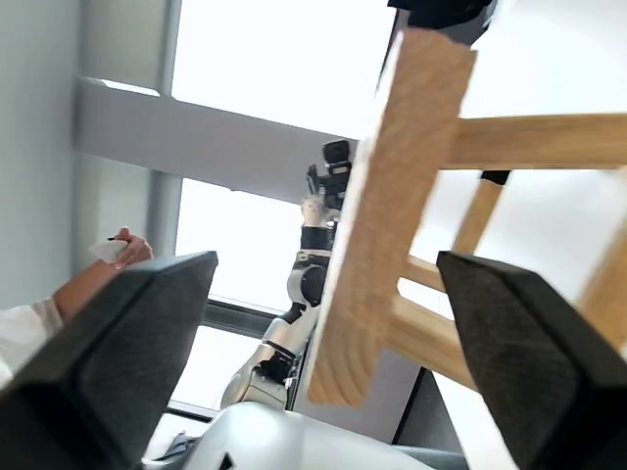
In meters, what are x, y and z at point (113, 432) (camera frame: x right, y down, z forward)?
(-0.039, 0.035, 0.057)

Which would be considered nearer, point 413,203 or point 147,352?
point 147,352

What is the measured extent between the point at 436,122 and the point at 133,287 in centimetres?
8.8

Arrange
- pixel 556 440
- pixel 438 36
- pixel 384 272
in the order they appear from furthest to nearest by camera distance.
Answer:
pixel 384 272, pixel 438 36, pixel 556 440

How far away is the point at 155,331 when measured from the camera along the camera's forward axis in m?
0.066

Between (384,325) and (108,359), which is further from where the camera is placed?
(384,325)

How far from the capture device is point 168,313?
0.070 m

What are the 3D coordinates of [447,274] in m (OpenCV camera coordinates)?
(0.039, 0.008, 0.090)

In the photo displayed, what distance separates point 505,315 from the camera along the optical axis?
0.065m

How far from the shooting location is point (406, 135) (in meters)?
0.089

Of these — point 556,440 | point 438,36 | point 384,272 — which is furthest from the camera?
point 384,272

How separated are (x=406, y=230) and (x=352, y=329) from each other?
0.129 feet

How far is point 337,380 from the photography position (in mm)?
111

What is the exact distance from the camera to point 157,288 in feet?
0.215

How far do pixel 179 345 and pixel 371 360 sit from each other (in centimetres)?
6.6

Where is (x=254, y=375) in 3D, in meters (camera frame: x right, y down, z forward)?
(-0.101, 0.201, 0.476)

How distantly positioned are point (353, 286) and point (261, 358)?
0.441m

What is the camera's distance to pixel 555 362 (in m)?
0.053

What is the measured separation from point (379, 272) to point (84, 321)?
79 millimetres

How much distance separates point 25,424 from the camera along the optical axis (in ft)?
0.146

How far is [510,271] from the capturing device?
0.225ft

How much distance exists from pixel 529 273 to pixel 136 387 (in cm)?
8.9
